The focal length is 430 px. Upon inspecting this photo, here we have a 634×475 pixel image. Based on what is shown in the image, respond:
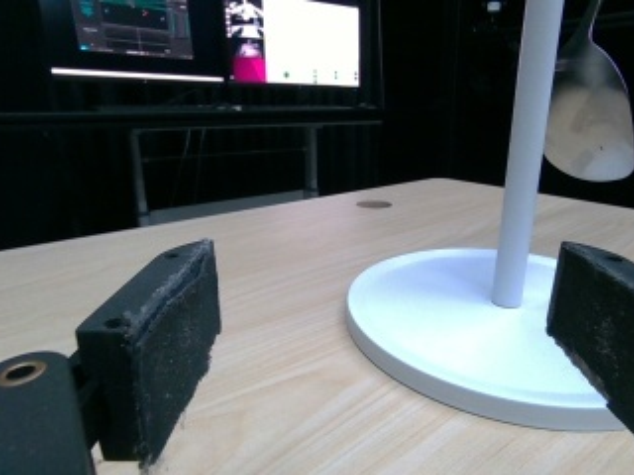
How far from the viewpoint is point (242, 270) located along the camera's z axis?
0.366 m

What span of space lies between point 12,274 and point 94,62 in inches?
22.67

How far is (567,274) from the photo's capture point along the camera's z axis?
0.303 feet

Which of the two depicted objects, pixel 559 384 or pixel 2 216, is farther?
pixel 2 216

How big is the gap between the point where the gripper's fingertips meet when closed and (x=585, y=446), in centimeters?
13.5

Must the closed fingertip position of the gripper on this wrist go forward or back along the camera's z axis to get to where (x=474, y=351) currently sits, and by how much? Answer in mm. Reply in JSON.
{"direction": "forward", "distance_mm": 108}

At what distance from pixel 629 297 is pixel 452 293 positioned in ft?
0.713

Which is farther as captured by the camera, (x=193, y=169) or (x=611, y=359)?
(x=193, y=169)

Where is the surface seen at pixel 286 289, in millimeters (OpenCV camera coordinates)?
(-23, 40, 327)

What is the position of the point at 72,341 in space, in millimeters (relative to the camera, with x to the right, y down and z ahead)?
(-145, 62, 265)

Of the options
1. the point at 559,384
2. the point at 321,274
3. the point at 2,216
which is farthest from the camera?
the point at 2,216

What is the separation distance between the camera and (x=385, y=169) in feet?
5.281

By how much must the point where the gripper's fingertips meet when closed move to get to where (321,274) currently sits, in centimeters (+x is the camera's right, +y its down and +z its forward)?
(-1.3, 2.3, 24.4)

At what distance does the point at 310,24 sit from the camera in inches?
44.16

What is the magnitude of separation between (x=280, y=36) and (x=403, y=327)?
1005 mm

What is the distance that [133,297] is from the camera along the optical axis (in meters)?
0.075

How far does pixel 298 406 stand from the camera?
0.663ft

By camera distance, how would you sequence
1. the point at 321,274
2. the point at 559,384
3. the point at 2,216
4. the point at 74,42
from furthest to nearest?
the point at 2,216, the point at 74,42, the point at 321,274, the point at 559,384

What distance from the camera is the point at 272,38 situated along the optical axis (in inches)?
41.94

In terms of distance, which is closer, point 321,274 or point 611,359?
point 611,359

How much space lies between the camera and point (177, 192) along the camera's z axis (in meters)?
1.393

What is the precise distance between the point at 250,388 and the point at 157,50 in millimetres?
853

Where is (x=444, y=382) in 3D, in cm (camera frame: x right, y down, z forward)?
(6.0, 6.8, 19.6)

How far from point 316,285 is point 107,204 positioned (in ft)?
3.990

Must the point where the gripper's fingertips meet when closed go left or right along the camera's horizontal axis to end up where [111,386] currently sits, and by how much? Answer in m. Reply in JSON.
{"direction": "left", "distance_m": 0.048}

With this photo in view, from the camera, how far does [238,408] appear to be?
203 mm

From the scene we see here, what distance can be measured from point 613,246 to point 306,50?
3.071 feet
